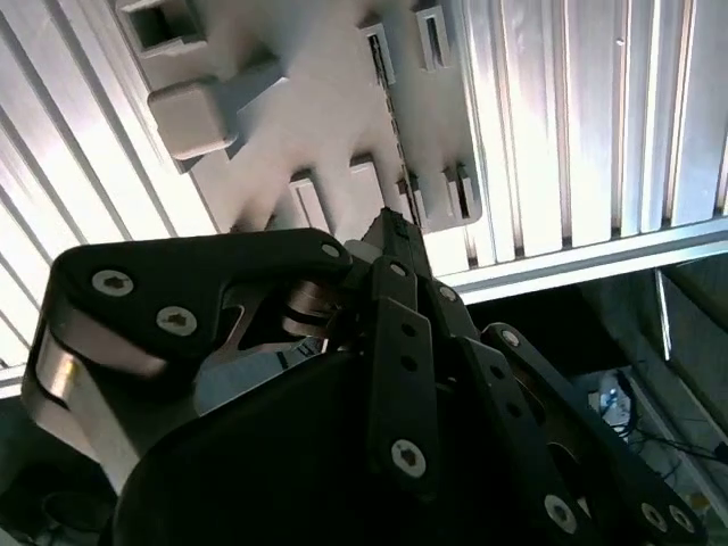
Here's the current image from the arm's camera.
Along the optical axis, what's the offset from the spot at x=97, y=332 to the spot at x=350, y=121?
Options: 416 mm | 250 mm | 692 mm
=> 250 mm
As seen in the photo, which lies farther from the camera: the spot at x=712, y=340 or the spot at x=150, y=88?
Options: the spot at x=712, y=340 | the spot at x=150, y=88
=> the spot at x=712, y=340
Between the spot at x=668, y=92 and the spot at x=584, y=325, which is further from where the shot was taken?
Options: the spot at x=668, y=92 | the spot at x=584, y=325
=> the spot at x=584, y=325
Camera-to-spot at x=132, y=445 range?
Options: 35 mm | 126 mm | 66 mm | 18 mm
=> 66 mm
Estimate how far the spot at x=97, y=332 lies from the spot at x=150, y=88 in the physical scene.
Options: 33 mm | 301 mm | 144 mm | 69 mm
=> 301 mm
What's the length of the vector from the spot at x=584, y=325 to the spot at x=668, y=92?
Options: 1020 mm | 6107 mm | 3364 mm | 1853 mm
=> 1020 mm
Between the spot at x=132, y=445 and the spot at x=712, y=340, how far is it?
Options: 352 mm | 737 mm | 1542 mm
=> 1542 mm
